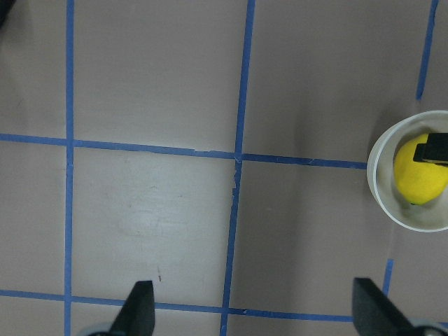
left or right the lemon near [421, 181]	right
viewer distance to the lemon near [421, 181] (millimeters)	404
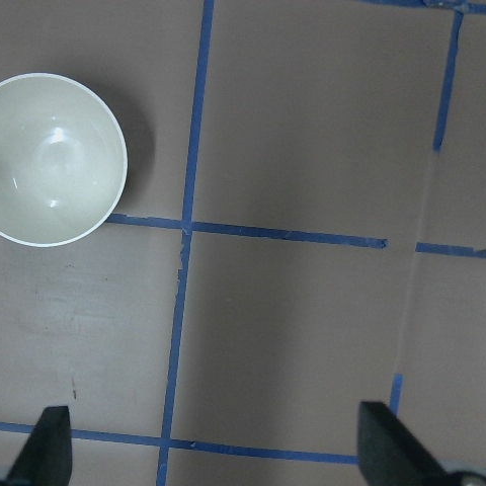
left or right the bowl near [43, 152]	left
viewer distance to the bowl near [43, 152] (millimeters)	472
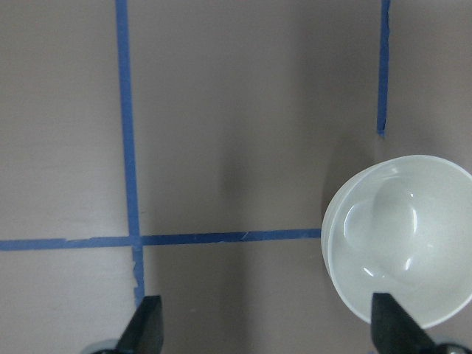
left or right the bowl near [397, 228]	right
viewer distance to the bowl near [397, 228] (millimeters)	350
